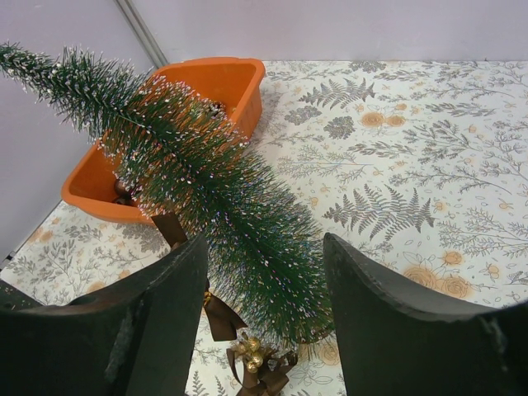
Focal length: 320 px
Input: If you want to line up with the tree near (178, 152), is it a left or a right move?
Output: Hmm, left.
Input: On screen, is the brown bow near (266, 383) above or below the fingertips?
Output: The brown bow near (266, 383) appears below the fingertips in the camera image.
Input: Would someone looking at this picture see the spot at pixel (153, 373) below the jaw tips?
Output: Yes.
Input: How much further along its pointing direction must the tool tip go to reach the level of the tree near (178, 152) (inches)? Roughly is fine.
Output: I'd say 3 inches.
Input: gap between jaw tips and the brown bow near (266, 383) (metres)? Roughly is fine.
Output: Distance is 0.23 metres.
